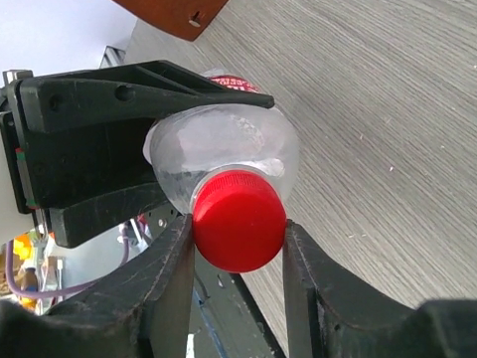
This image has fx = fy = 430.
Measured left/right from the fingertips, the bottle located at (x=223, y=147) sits 0.3 in left.
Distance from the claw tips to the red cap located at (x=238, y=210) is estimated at 0.7 in.
